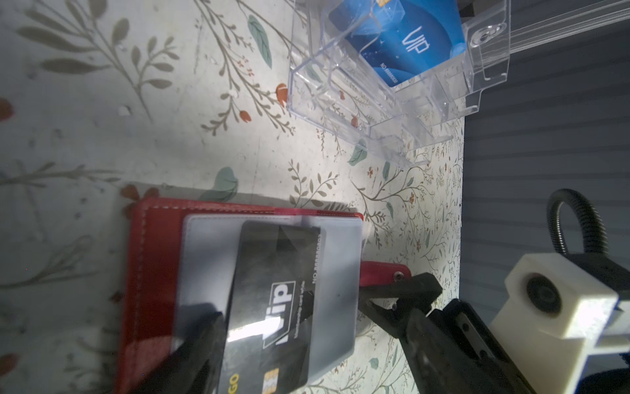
Q1. Say the depth of the spot at pixel (554, 356). (in mm)
A1. 117 mm

Q2. Which sits further from the lens, the spot at pixel (535, 236) or the spot at pixel (305, 277)?
A2. the spot at pixel (535, 236)

Q3. camera to the spot at pixel (375, 30) distance pls
(in mm)
A3. 127 mm

Q4. Please estimate how far the spot at pixel (305, 277) lies from the spot at pixel (554, 356). (in mm)
A4. 138 mm

Q5. What's the distance to the spot at pixel (343, 159) from the camera position? (in mm)
A5. 180 mm

Q6. The spot at pixel (535, 236) is how far from the spot at pixel (292, 310)? (in mm)
A6. 721 mm

Q7. Which object, the spot at pixel (292, 310) or the spot at pixel (128, 360), has more distance to the camera?
A7. the spot at pixel (292, 310)

Q8. I want to know how far the spot at pixel (375, 30) is from the spot at pixel (128, 360). (in mm)
A8. 178 mm

